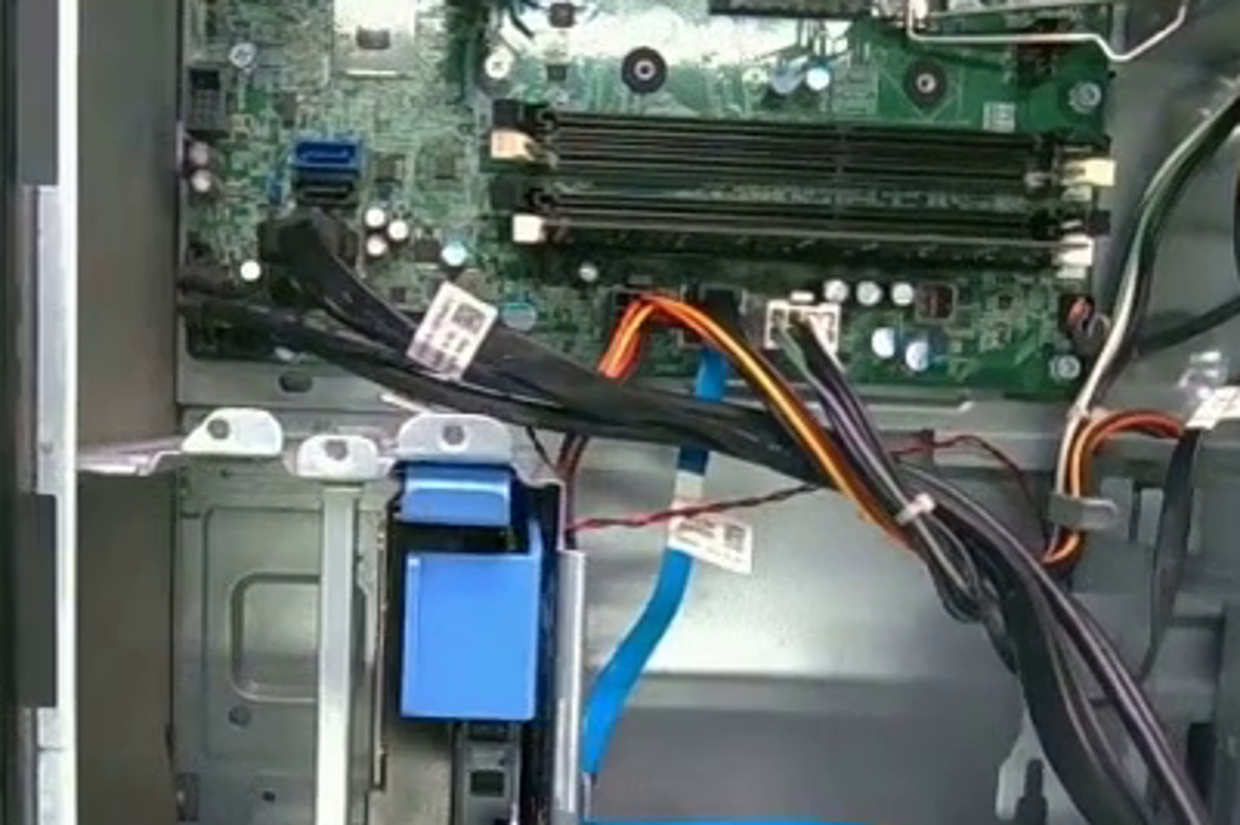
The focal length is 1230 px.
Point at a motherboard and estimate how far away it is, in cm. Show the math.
Position in the image: (539, 20)
Edges: (187, 34), (1107, 80)
Size in pixels = √((1107 − 187)² + (80 − 34)²) = 921 px
True size ≈ 24.6 cm
Distance = focal length × true size ÷ size in pixels = 1230 × 24.6 ÷ 921 = 32.9 cm
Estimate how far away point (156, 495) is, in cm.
32.5
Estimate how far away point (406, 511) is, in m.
0.189
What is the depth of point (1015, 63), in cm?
32.6
